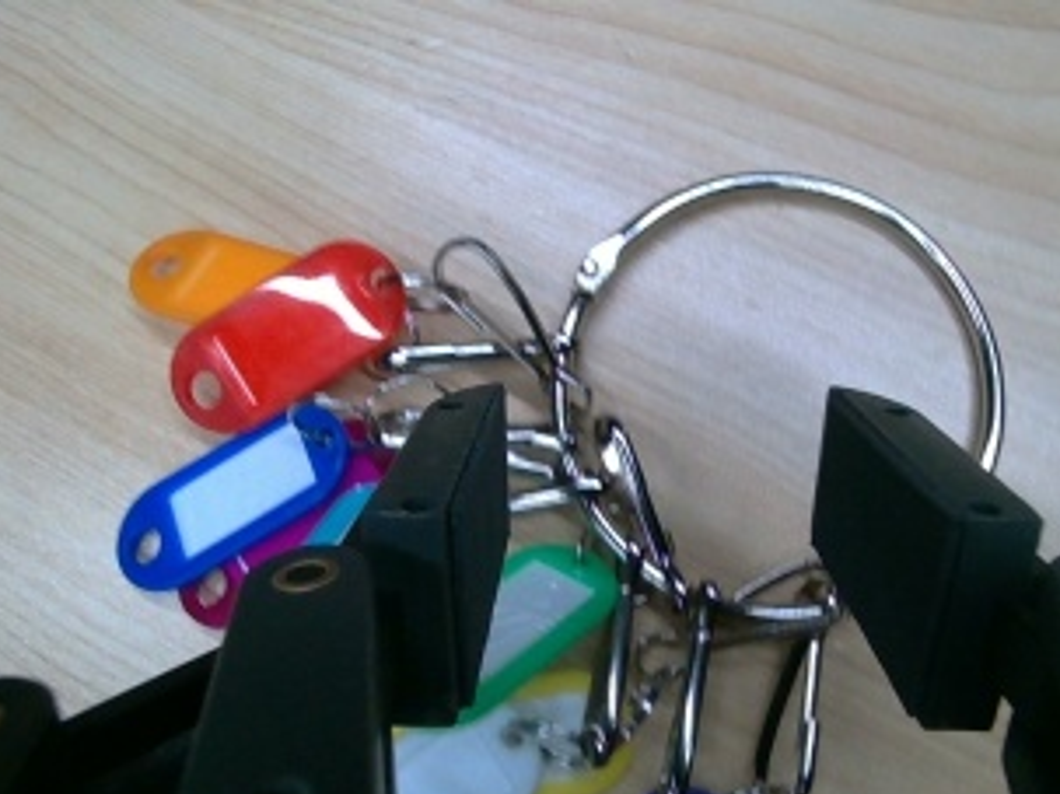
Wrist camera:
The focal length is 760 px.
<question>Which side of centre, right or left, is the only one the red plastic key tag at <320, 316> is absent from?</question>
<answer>Right.</answer>
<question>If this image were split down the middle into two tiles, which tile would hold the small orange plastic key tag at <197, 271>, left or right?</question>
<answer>Left.</answer>
